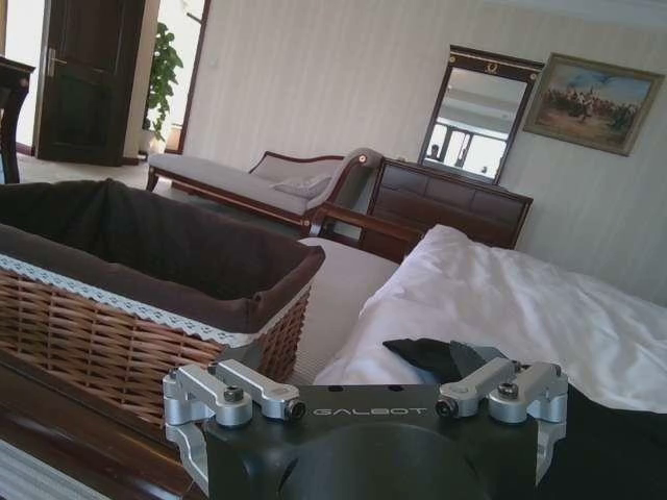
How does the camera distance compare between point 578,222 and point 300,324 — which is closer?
point 300,324

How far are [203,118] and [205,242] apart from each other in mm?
3731

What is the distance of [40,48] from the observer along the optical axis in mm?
3312

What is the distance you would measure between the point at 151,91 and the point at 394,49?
3.15 metres

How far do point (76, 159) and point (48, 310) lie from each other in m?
4.27

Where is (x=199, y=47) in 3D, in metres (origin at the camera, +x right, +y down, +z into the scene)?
(-1.292, -1.984, 3.885)

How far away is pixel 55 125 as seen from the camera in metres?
3.65

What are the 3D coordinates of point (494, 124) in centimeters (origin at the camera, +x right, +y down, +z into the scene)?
(129.1, -106.4, 331.8)

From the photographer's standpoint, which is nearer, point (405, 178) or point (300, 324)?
point (300, 324)

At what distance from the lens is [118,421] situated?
31.4cm

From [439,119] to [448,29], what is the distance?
71.3 cm

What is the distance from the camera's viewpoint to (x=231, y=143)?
3972 mm

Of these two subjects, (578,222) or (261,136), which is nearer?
(578,222)

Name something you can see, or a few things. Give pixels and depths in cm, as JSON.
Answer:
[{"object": "wicker basket", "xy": [126, 313], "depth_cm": 39.4}]

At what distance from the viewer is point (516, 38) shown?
126.15 inches

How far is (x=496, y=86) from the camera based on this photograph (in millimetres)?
3261

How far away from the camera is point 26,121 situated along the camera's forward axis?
11.520ft

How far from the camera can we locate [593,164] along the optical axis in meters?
3.20
